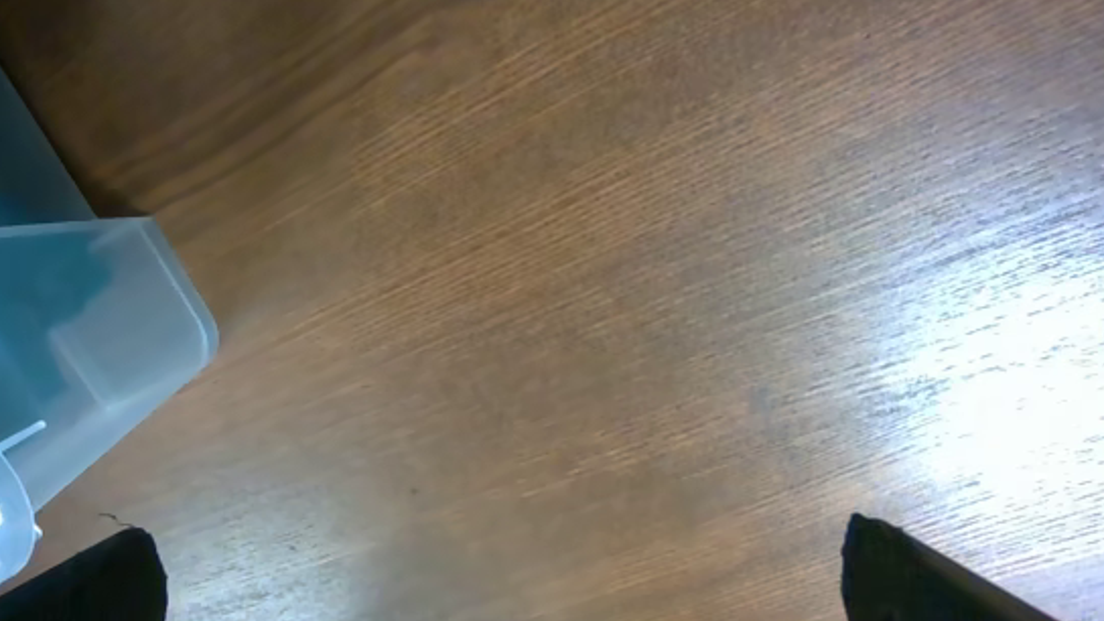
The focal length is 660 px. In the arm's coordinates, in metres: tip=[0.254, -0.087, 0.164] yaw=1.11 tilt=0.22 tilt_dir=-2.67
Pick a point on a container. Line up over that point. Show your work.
Container: pixel (23, 325)
Where the gripper would land: (557, 284)
Error right in the image ≈ -0.191 m
Error up in the image ≈ -0.010 m
Image right, in the arm's axes = (cos(yaw), sin(yaw)) = (cos(1.11), sin(1.11)) = (0.445, 0.896)
Image up, in the arm's axes = (-sin(yaw), cos(yaw)) = (-0.896, 0.445)
Move = error right × image right + error up × image up = -0.191 × (0.445, 0.896) + (-0.010) × (-0.896, 0.445) = (-0.076, -0.176) m
New position = tip + move = (0.254, -0.087) + (-0.076, -0.176) = (0.178, -0.263) m
Distance to move = √((-0.076)² + (-0.176)²) = 0.192 m
Already lined up (within 0.02 m)? 0.192 ≥ 0.02, so no
